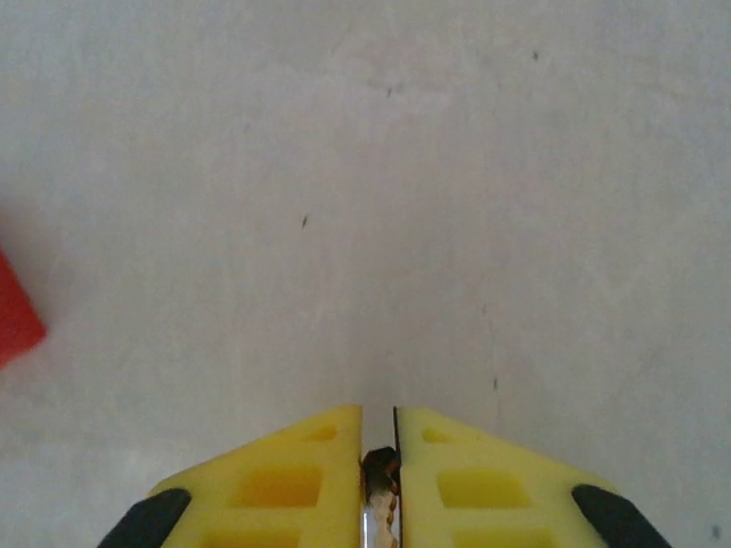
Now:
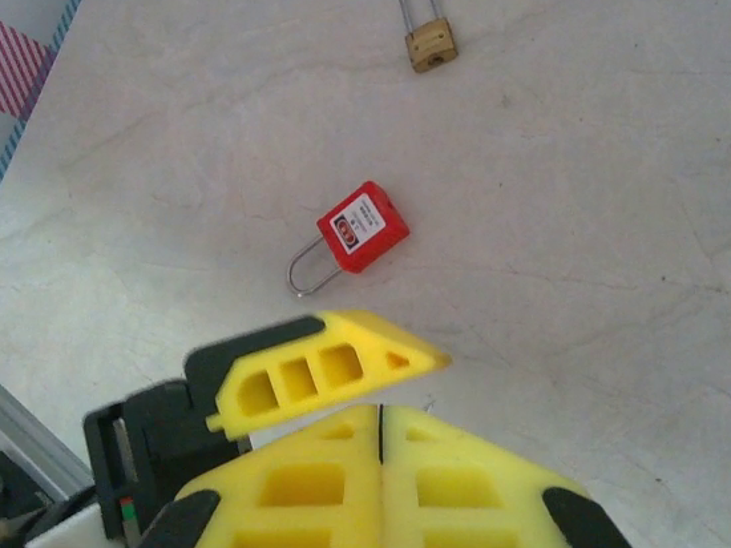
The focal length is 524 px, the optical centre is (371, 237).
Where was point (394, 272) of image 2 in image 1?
[1, 443]
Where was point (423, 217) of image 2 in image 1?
[85, 292]
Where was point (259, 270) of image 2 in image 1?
out of view
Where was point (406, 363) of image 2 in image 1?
moved
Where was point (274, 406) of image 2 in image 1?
moved
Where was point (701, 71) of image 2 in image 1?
out of view
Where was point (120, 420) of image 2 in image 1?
moved
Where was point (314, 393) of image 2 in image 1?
moved
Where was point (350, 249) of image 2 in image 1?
out of view
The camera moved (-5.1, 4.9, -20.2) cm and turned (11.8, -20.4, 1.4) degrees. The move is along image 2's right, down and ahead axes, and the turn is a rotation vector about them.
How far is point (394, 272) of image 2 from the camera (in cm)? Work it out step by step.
In image 1: (1, 443)
Lens distortion: small
Without the rotation = (1, 443) rotated by (-11.8, 20.4, -1.4) degrees = (216, 540)
Disparity in y = 540 - 272 = 268 px
Pixels from centre = 540 - 237 = 303 px
Depth = (focal length * move down - pixels from centre * move ahead) / disparity = (524 * 4.9 - 303 * (-20.2)) / 268 = (2567.6 - (-6120.6)) / 268 = 8688.2 / 268 = 32.4 cm
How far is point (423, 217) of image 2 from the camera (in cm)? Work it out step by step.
In image 1: (85, 292)
Lens distortion: small
Without the rotation = (85, 292) rotated by (-11.8, 20.4, -1.4) degrees = (291, 397)
Disparity in y = 397 - 217 = 180 px
Pixels from centre = 397 - 237 = 160 px
Depth = (focal length * move down - pixels from centre * move ahead) / disparity = (524 * 4.9 - 160 * (-20.2)) / 180 = (2567.6 - (-3232)) / 180 = 5799.6 / 180 = 32.2 cm
